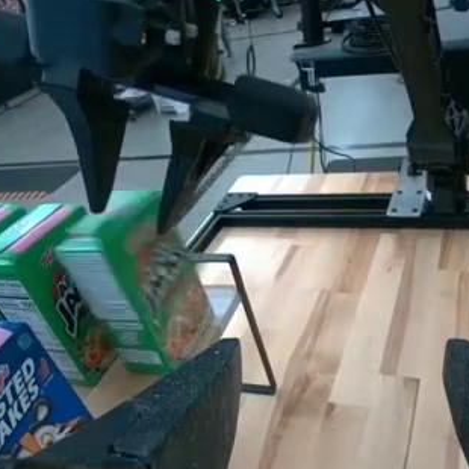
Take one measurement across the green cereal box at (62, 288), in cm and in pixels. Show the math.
Actual span ~ 12.1 cm
Edges: (15, 224), (113, 357)
Span in pixels = sqrt((113 - 15)**2 + (357 - 224)**2) = 165 px
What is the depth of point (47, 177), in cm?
349.6
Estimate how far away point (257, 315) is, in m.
0.632
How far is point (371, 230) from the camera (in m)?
0.740
